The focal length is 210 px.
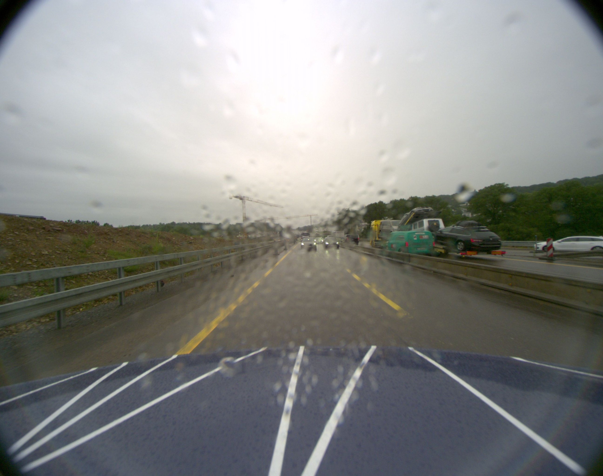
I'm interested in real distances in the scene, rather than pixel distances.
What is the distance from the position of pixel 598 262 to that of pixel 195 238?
31463 mm

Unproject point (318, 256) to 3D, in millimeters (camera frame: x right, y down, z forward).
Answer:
(1312, 1356, 17835)

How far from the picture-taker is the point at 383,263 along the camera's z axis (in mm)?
12488

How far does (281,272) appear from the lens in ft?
33.3

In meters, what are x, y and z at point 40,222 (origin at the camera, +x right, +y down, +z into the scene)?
(-13.93, -0.98, 11.25)

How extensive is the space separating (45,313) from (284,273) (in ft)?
24.0

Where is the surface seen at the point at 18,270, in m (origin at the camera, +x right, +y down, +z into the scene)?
(-10.49, 1.11, 7.83)

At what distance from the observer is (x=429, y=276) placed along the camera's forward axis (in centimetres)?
850

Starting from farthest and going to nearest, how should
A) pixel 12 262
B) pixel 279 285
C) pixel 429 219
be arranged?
pixel 429 219 → pixel 12 262 → pixel 279 285

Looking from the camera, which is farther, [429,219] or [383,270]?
[429,219]

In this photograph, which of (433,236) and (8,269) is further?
(433,236)

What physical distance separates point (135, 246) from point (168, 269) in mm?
2815

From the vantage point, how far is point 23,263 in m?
8.16

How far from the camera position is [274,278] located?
8.89m

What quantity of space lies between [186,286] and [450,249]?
14.9m

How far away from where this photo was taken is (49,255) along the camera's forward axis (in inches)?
367

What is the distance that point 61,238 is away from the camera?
11.0 metres

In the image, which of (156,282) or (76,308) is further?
(156,282)

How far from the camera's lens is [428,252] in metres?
12.3

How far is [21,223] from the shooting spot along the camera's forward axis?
10.1 metres

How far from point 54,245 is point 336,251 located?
63.9 feet

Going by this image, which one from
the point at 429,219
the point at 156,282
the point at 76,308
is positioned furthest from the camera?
the point at 429,219

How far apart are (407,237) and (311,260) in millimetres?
6262
